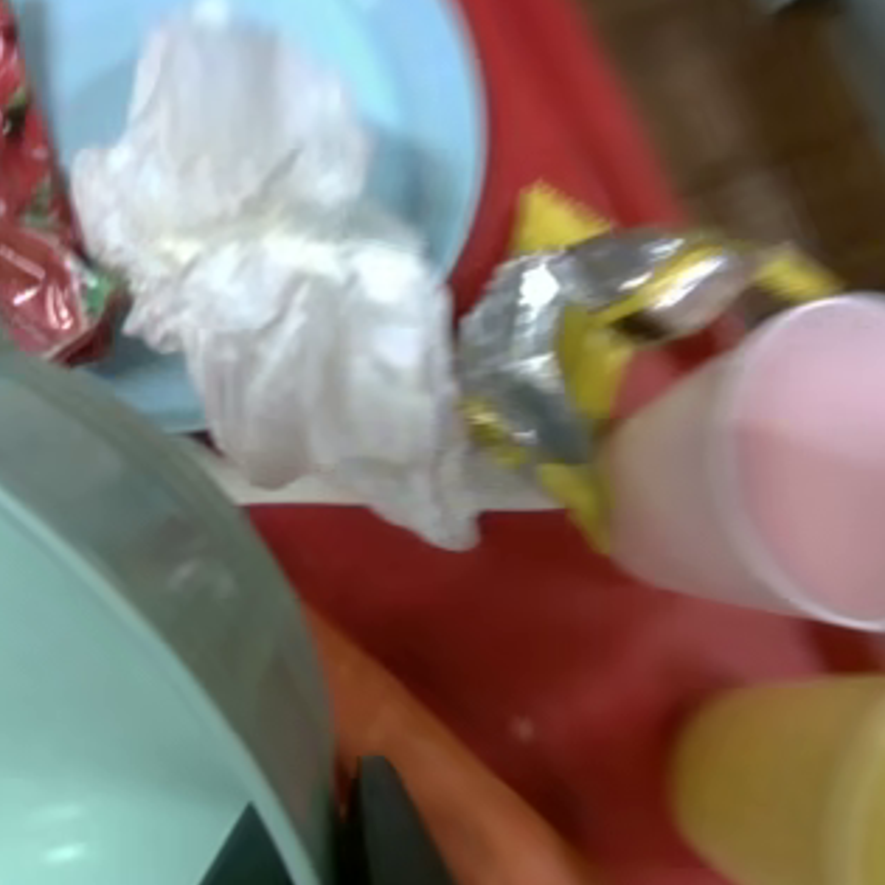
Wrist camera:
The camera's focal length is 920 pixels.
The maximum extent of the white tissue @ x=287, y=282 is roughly 14.0cm.
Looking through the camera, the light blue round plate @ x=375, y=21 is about 27.9cm away.
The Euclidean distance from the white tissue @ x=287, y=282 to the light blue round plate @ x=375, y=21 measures 11.8cm.
